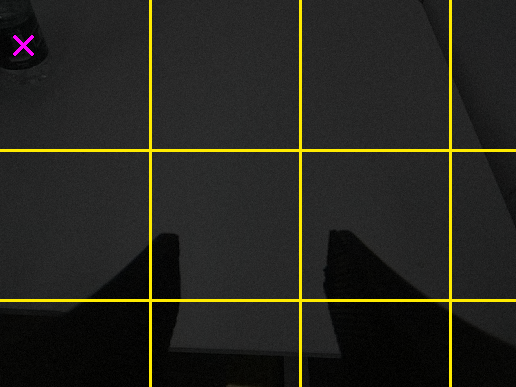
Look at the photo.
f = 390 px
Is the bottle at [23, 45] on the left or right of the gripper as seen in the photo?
left
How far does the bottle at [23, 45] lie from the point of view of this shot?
roughly 39.6 cm
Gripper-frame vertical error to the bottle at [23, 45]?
3.0 cm up
